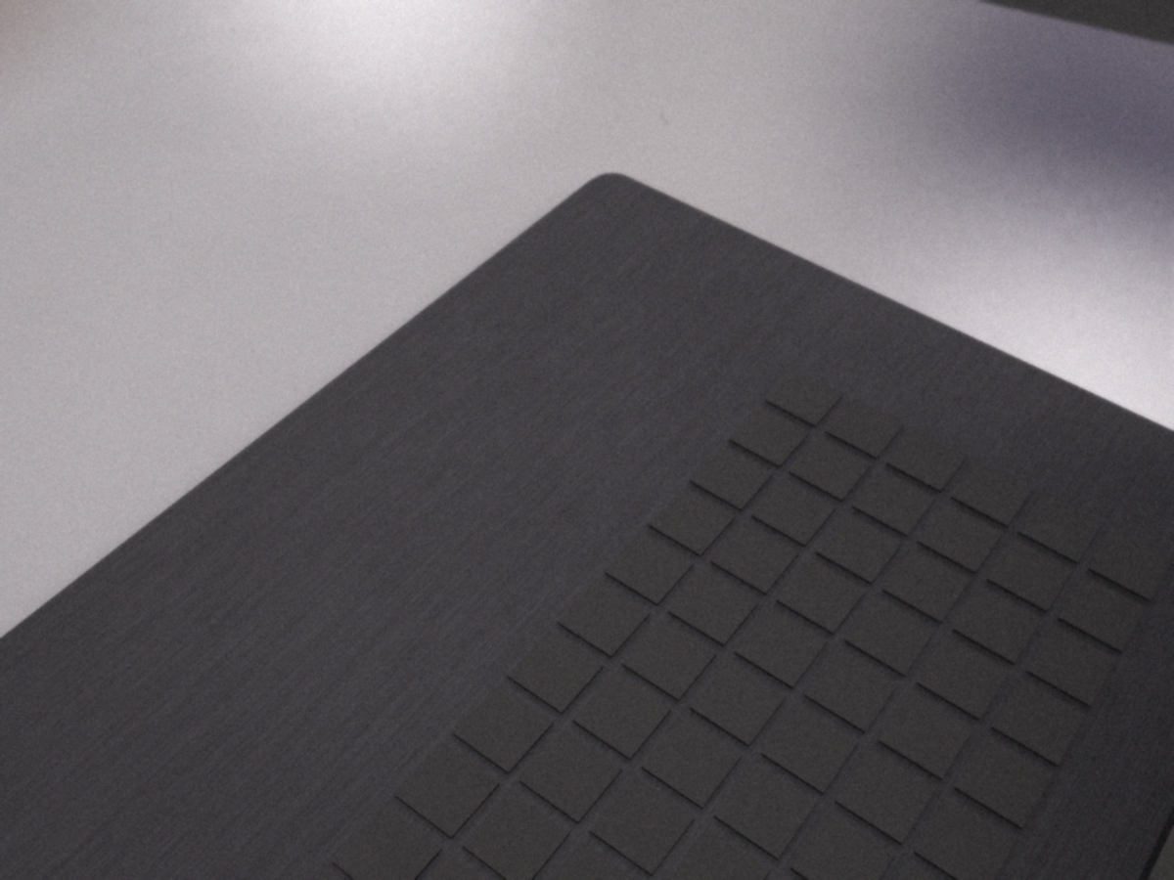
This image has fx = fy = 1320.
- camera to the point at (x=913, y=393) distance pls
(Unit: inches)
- About 14.7 inches.
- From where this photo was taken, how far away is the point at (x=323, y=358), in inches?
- About 15.4 inches.
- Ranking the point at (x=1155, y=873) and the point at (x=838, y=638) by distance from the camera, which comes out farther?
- The point at (x=838, y=638).
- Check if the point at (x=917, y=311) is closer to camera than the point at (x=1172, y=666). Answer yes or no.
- No.
